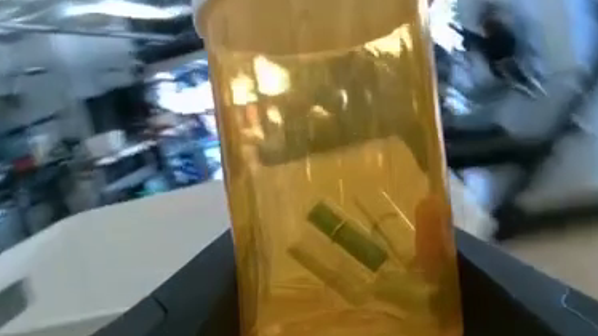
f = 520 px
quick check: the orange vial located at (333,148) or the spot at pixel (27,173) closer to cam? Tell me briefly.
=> the orange vial located at (333,148)
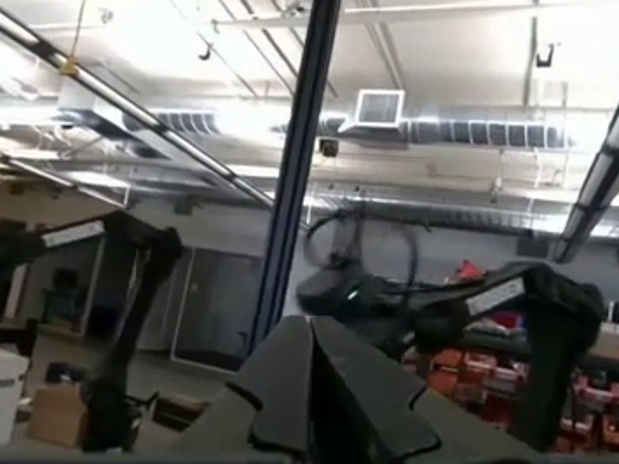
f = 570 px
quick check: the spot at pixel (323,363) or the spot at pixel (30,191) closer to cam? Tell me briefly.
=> the spot at pixel (323,363)
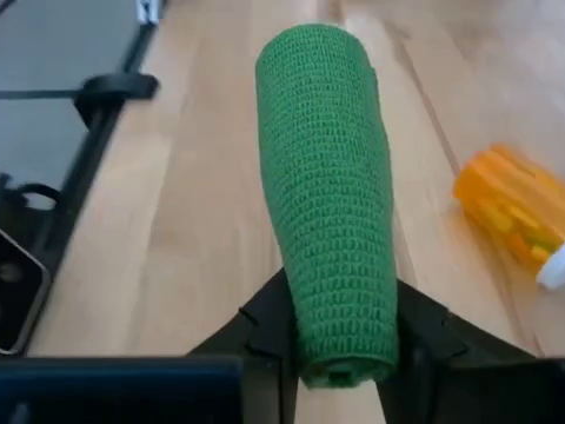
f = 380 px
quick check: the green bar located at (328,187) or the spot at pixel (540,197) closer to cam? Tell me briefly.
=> the green bar located at (328,187)
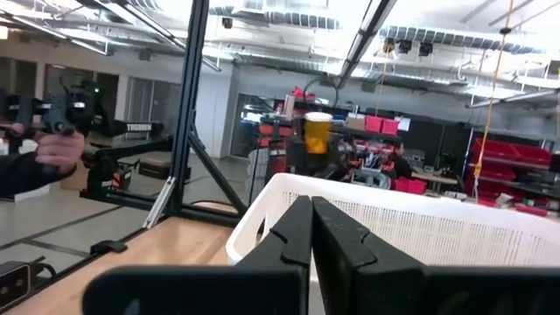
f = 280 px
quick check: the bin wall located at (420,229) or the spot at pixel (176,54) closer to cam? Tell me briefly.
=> the bin wall located at (420,229)
